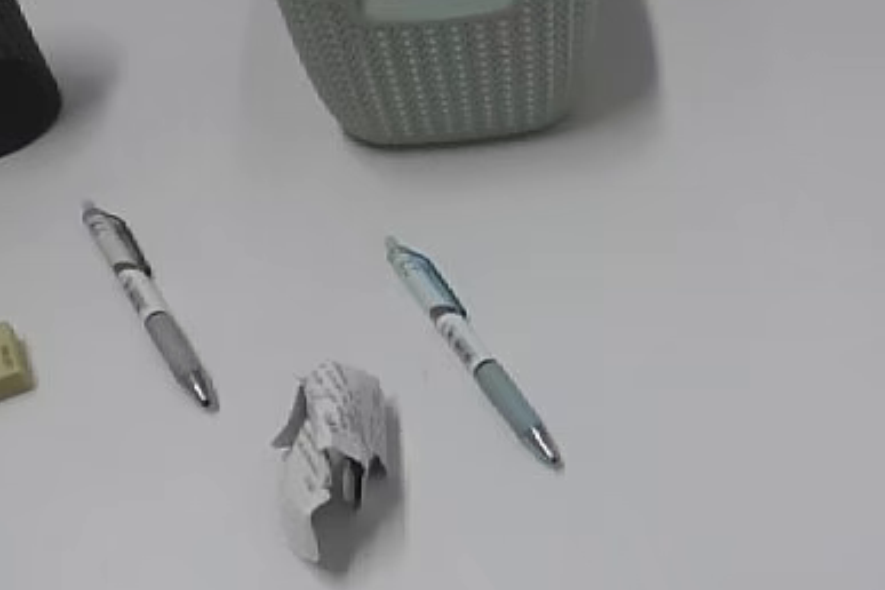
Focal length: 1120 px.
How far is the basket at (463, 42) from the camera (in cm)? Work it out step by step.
True span: about 13.0 cm
Edge pixels: (296, 48), (588, 48)
Span in pixels = 588 - 296 = 292 px
Distance = focal length * true span / span in pixels = 1120 * 13.0 / 292 = 49.9 cm
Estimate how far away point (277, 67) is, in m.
0.582
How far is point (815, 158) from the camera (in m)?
0.525
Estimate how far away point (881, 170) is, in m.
0.519
